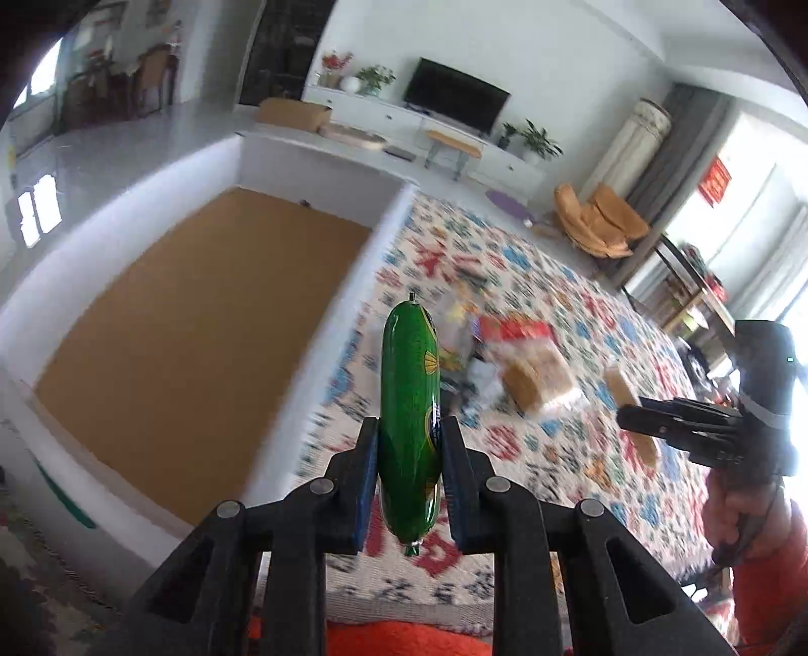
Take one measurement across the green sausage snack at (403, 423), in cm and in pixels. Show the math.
Physical size ≈ 2.2 cm
Edges: (379, 424), (439, 423)
Size in pixels = √((439 - 379)² + (424 - 423)²) = 60 px
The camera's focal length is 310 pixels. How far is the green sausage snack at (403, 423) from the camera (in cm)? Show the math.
Distance from the camera = focal length · physical size / size in pixels = 310 · 2.2 / 60 = 11.4 cm
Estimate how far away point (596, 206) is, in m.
2.08
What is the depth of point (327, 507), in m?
0.07
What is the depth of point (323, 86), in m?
2.05
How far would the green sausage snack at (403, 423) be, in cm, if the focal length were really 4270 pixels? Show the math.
Distance from the camera = focal length · physical size / size in pixels = 4270 · 2.2 / 60 = 156.6 cm
